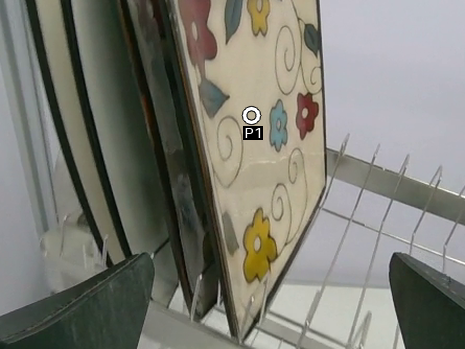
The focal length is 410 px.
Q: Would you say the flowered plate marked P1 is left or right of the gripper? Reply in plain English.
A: Easy: left.
